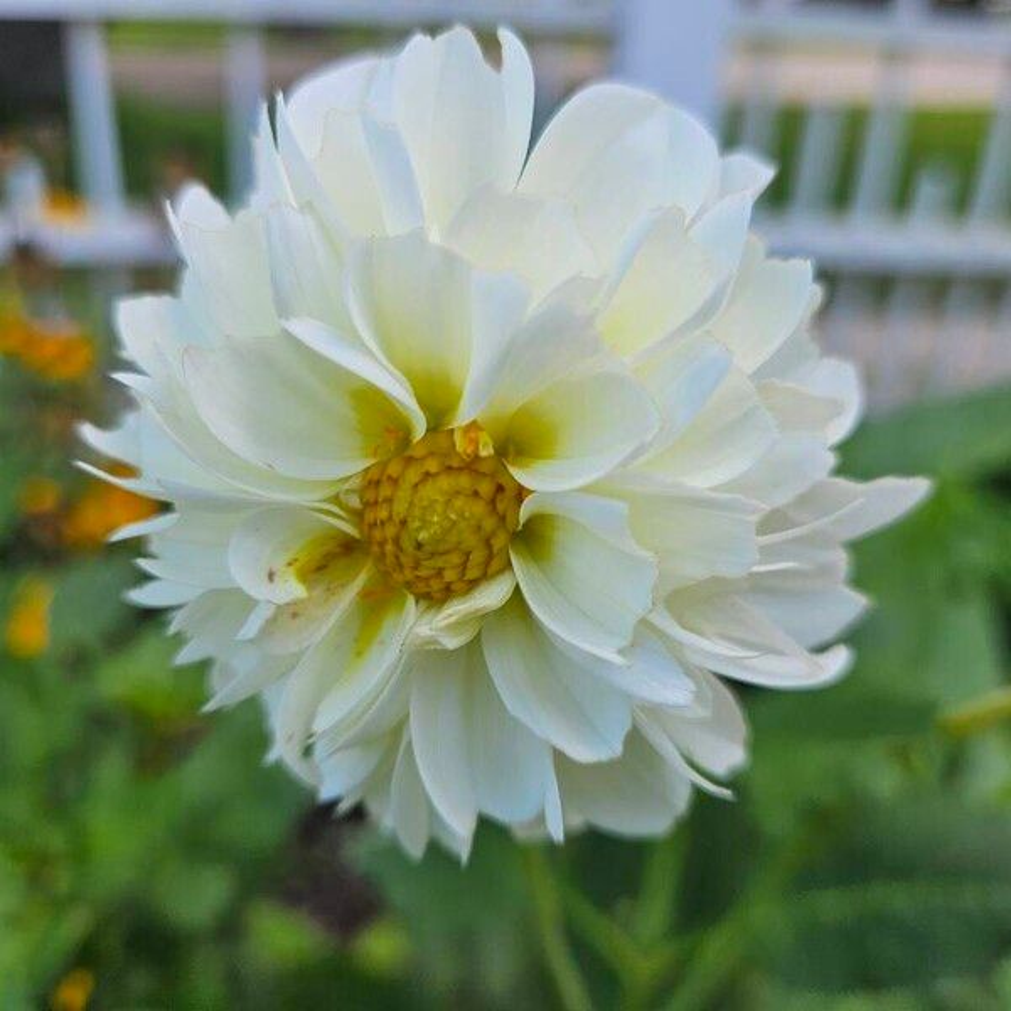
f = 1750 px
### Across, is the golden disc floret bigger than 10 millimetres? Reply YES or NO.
YES

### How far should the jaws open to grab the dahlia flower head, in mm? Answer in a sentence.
Edge to edge, the dahlia flower head spans 105 millimetres.

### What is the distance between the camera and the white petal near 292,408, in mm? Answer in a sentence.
The white petal near 292,408 is at a depth of 223 millimetres.

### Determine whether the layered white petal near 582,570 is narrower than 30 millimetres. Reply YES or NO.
YES

